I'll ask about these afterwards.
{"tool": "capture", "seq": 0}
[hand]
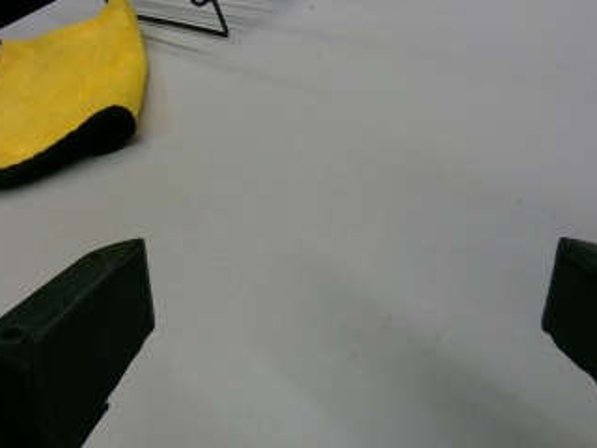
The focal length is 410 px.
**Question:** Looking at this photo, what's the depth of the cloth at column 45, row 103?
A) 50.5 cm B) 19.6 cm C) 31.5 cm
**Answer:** C) 31.5 cm

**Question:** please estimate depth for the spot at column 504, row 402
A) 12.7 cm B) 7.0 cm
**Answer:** A) 12.7 cm

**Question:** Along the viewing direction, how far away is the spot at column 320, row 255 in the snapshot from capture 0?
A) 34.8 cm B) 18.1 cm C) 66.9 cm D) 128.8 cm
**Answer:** B) 18.1 cm

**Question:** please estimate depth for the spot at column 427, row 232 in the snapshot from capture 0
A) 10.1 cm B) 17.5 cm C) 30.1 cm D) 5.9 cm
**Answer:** B) 17.5 cm

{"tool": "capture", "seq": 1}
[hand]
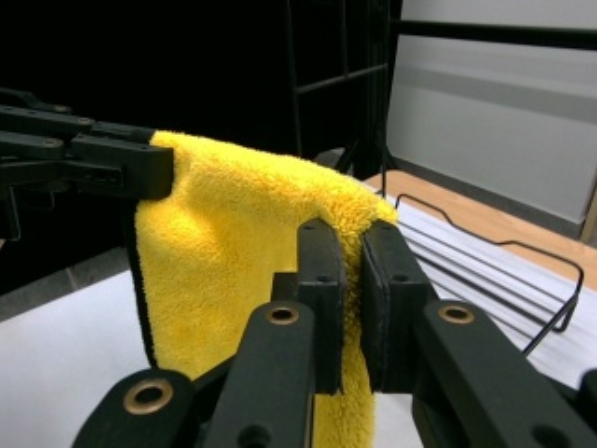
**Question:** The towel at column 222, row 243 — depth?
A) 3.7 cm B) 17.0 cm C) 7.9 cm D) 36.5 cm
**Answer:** B) 17.0 cm

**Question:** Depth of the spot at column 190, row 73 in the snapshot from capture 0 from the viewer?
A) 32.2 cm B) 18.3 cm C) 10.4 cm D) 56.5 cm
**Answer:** A) 32.2 cm

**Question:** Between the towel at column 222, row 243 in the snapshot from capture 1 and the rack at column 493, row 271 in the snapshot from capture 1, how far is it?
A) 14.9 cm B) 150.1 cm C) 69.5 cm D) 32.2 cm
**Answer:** D) 32.2 cm

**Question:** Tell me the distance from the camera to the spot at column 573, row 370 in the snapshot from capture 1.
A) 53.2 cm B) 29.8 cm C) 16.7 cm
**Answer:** B) 29.8 cm

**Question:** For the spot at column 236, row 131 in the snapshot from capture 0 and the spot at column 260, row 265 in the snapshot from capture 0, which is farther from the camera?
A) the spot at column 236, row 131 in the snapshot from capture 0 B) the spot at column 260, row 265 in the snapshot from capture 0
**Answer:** A) the spot at column 236, row 131 in the snapshot from capture 0

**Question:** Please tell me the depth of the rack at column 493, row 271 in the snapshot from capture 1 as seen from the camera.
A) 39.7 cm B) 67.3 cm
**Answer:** A) 39.7 cm

